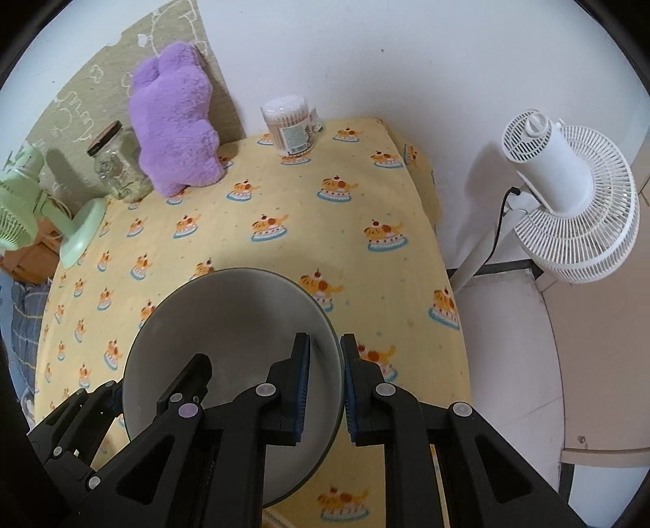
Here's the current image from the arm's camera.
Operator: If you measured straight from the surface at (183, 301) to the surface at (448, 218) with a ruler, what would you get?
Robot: Around 24.1 in
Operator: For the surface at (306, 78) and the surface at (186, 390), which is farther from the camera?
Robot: The surface at (306, 78)
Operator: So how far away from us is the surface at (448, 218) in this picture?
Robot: Around 22.2 in
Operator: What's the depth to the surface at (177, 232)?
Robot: Around 10.5 in
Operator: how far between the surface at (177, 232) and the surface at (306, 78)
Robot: Around 10.7 in
